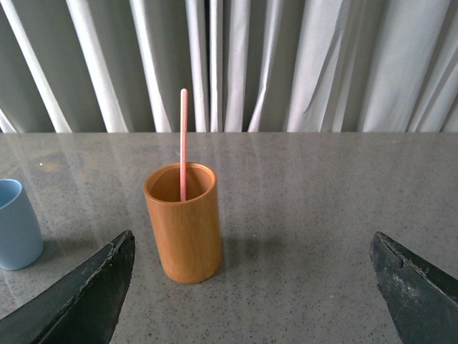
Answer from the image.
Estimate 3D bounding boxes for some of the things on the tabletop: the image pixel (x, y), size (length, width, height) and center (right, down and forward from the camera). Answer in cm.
orange cup: [187, 233], [8.1, 7.8, 13.0], [-5.2, 6.6, 35.1] cm

